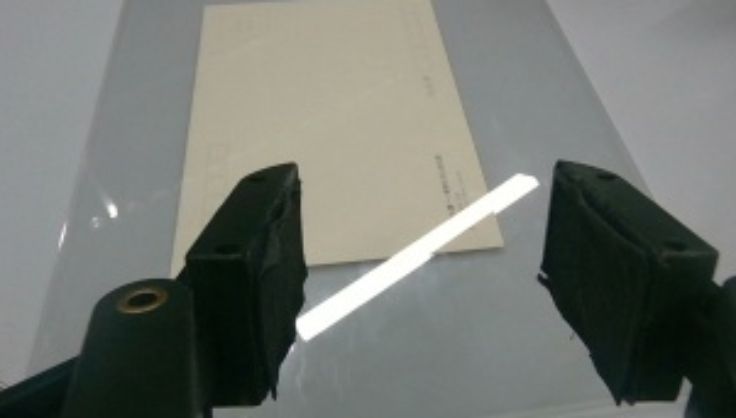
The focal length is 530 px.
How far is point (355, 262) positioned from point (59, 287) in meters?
0.12

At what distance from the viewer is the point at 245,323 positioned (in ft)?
0.26

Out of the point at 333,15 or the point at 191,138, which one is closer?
the point at 191,138

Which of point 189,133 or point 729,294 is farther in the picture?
point 189,133

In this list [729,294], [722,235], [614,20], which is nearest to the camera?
[729,294]

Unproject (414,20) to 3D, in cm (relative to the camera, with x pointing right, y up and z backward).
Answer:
(2.8, 11.0, -31.4)

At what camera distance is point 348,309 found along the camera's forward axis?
0.657ft

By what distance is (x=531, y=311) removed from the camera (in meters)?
0.20

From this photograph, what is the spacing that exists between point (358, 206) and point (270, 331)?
0.485 feet

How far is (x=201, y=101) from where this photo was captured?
0.27 metres

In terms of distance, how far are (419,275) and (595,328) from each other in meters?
0.12

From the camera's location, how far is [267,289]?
0.276 feet

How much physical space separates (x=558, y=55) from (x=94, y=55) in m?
0.26

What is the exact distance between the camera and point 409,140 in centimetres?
25.4

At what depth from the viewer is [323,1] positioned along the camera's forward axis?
0.33m

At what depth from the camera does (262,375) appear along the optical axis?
0.08m

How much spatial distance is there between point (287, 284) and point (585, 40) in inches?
10.77

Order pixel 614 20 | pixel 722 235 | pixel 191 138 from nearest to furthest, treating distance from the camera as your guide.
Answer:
pixel 722 235
pixel 191 138
pixel 614 20

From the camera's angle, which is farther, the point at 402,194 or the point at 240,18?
the point at 240,18

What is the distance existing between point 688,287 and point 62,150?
0.26 meters

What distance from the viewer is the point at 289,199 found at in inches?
3.95

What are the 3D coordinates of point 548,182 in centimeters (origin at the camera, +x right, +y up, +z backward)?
(8.2, 1.2, -23.7)

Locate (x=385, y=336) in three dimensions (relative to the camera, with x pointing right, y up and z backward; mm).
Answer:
(6, -47, -193)
